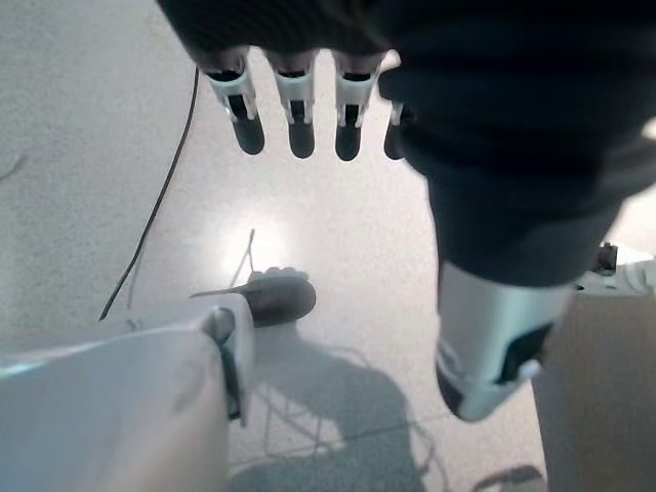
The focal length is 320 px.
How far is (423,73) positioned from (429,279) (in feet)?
1.821

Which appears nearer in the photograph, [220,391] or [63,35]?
[220,391]

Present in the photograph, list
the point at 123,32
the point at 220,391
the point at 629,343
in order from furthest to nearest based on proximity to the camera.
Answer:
the point at 629,343 > the point at 123,32 > the point at 220,391

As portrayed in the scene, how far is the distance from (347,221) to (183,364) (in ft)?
1.359

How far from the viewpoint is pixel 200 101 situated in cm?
55.7

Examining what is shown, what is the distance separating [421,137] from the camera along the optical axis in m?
0.074

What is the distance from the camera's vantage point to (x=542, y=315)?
0.088 metres

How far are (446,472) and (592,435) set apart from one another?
0.335 m

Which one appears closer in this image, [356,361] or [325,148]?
[356,361]

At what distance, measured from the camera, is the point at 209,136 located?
21.62 inches

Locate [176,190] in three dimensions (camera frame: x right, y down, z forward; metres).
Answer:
(-0.255, -0.120, 0.519)

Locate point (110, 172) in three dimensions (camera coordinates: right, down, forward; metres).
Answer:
(-0.350, -0.143, 0.500)

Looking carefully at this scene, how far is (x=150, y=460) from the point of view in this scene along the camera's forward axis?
162mm

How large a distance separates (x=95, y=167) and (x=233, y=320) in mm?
423

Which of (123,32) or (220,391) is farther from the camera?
(123,32)

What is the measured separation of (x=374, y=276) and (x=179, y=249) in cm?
32.3

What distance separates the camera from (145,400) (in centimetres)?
18.0

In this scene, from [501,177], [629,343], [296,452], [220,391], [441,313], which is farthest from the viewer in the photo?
[629,343]

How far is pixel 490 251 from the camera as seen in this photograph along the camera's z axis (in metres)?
0.078

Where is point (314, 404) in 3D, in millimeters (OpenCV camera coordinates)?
(-33, 222, 509)

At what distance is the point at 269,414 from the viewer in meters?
0.492

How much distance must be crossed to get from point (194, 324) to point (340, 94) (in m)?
0.183

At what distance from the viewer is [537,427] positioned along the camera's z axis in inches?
23.86
